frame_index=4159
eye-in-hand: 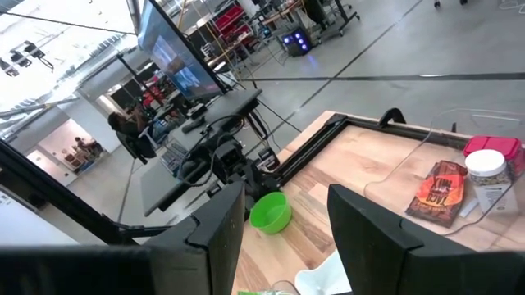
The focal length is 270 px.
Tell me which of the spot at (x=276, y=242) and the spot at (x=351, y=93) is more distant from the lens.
spot at (x=351, y=93)
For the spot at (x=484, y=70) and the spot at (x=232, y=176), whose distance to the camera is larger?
spot at (x=484, y=70)
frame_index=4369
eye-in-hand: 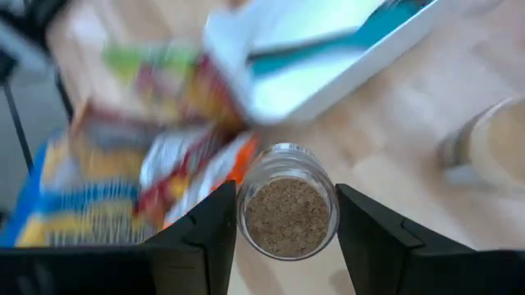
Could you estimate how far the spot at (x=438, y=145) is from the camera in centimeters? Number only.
24.9
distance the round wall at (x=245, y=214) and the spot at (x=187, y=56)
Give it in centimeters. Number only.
17.0
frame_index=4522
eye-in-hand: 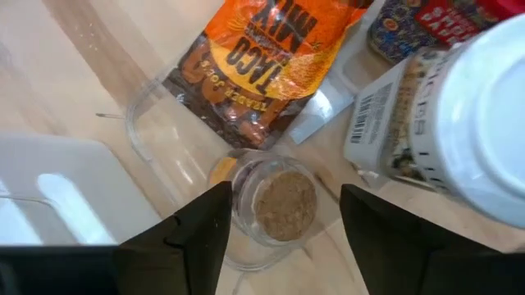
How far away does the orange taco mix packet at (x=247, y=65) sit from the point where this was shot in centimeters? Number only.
16.1
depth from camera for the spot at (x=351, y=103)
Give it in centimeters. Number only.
16.0
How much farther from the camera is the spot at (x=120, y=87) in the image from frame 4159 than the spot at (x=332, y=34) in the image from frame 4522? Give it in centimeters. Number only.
475.5
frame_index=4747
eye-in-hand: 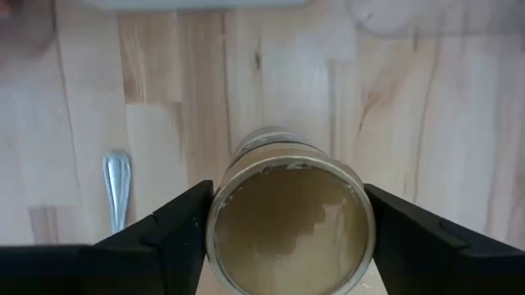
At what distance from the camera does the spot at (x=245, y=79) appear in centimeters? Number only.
19.9
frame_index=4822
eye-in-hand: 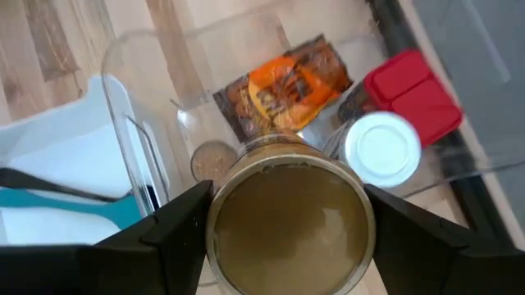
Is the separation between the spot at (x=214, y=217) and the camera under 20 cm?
Yes.
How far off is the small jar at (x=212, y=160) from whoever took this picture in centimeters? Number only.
21.0
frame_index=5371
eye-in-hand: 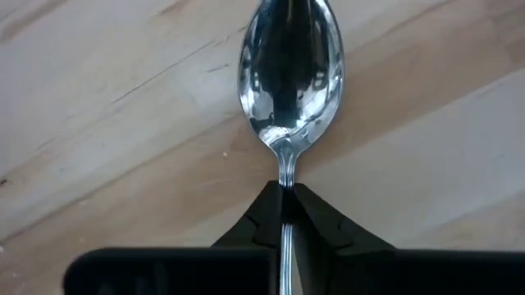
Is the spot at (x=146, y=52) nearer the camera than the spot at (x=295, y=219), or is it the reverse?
spot at (x=295, y=219)
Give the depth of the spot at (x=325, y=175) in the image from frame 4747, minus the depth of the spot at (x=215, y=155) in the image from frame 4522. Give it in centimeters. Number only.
-8.8
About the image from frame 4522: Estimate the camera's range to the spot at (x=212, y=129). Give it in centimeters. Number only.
17.1
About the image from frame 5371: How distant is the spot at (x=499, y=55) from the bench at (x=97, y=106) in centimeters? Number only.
16.4
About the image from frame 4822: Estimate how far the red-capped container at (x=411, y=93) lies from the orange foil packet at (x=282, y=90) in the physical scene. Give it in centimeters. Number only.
11.8
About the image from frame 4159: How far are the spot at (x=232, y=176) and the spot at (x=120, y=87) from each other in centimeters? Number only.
513.9
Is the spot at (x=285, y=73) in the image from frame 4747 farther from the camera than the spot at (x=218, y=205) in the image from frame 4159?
Yes.
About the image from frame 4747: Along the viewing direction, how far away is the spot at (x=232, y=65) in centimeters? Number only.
19.8
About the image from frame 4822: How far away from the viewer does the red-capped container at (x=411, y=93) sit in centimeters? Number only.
18.7
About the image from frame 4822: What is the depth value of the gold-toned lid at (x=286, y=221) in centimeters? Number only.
8.8
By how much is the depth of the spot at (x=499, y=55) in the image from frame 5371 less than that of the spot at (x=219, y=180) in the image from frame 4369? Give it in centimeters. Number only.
11.4
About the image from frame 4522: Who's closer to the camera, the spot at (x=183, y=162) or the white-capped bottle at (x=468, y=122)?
white-capped bottle at (x=468, y=122)
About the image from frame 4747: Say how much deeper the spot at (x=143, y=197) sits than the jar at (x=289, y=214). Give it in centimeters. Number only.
12.3
